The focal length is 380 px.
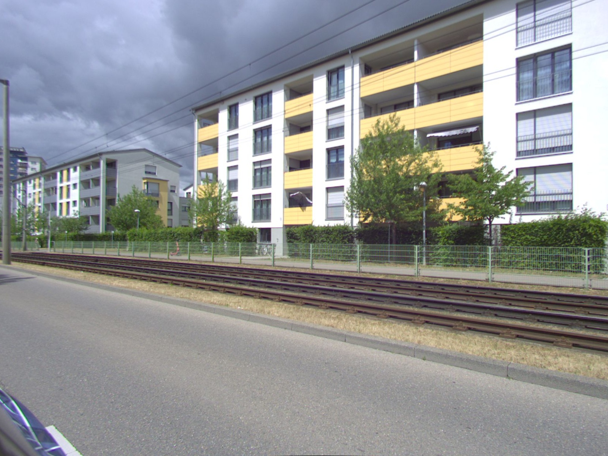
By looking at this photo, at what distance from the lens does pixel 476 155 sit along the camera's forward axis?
19.9 m

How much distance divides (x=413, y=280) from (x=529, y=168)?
10243 millimetres

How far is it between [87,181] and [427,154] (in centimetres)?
5652

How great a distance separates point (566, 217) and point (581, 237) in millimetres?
995

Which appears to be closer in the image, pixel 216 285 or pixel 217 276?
pixel 216 285

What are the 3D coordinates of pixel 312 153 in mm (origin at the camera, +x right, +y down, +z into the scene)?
(736, -5627, 29587)

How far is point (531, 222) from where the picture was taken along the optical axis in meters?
15.5

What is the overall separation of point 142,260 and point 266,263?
886 cm

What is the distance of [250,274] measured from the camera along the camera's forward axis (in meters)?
14.8

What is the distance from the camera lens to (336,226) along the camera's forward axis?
2607 cm

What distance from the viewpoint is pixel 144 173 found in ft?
200

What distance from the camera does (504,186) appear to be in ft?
58.3

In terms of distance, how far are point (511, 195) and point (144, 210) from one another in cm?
3841

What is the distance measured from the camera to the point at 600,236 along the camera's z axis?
44.6ft

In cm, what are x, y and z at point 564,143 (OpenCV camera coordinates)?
(1227, -384, 1727)

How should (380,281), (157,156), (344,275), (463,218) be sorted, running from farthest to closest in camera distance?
(157,156)
(463,218)
(344,275)
(380,281)

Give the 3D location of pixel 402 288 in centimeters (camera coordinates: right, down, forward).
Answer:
(274, 165, 1043)

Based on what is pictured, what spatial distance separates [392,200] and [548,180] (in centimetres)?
754

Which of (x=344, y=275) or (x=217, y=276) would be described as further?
(x=344, y=275)

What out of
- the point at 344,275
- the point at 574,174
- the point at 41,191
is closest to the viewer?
the point at 344,275

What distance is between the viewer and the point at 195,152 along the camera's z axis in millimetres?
38157

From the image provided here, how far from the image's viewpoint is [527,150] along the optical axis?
60.0 feet

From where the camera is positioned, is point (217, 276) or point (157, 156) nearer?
point (217, 276)
